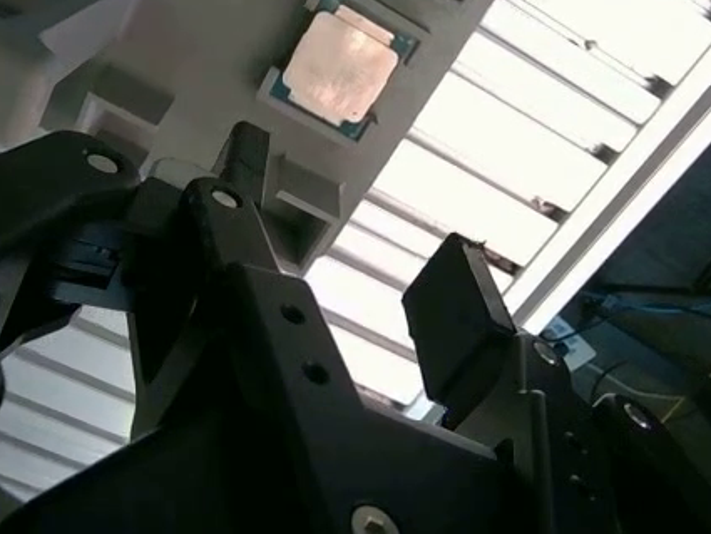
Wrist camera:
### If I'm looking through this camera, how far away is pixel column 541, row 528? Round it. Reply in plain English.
8 cm from the camera.

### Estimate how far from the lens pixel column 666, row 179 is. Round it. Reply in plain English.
I'd say 36 cm.

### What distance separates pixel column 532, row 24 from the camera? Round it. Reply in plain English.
It's about 31 cm away.

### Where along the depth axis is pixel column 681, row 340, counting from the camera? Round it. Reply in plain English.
Pixel column 681, row 340 sits about 142 cm away.

